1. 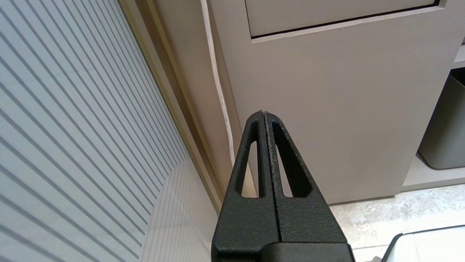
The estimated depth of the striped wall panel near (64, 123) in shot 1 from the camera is nineteen centimetres.
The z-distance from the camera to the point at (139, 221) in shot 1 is twenty-seven centimetres.
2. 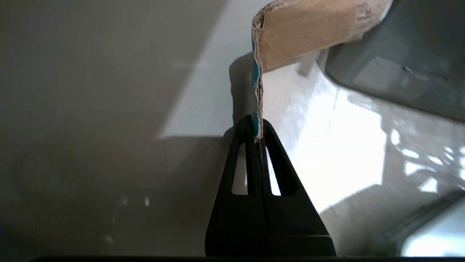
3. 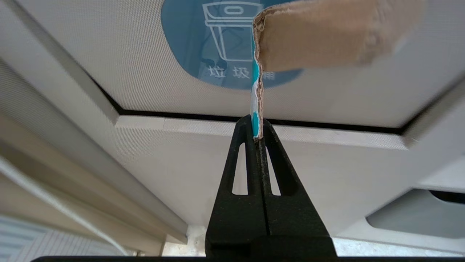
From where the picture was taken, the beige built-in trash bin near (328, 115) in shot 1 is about fifty-two centimetres away.
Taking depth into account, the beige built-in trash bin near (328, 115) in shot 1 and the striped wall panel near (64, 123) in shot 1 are forty-six centimetres apart.
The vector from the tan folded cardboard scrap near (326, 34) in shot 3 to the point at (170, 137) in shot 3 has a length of eighteen centimetres.
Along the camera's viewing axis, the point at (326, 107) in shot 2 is sixty-one centimetres out.
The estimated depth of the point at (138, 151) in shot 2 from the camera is eighteen centimetres.
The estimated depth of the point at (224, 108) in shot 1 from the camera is forty-one centimetres.
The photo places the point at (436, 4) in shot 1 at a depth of forty centimetres.
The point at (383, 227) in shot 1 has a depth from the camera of seventy-one centimetres.
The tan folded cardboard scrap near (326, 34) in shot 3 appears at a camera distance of thirteen centimetres.
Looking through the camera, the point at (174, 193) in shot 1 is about thirty-seven centimetres away.
